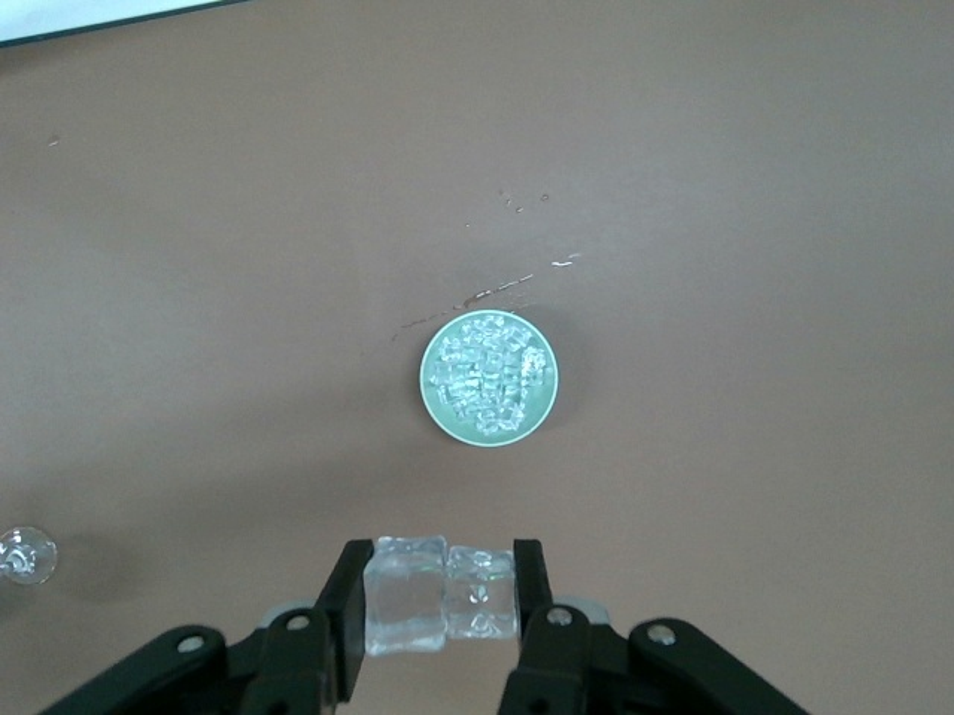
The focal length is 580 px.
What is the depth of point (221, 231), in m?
0.606
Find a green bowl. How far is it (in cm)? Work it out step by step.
Pixel: (541, 395)
Opposite edges: (421, 378), (558, 378)
Apparent size = 558 - 421 = 137 px
Real size ~ 13.6 cm
Depth = focal length * real size / apparent size = 580 * 13.6 / 137 = 57.6 cm
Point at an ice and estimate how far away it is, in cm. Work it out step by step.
Pixel: (479, 587)
Opposite edges: (480, 550), (480, 638)
Apparent size = 638 - 550 = 88 px
Real size ~ 2.3 cm
Depth = focal length * real size / apparent size = 580 * 2.3 / 88 = 15.2 cm
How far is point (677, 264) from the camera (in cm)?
60.0
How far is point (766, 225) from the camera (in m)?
0.593
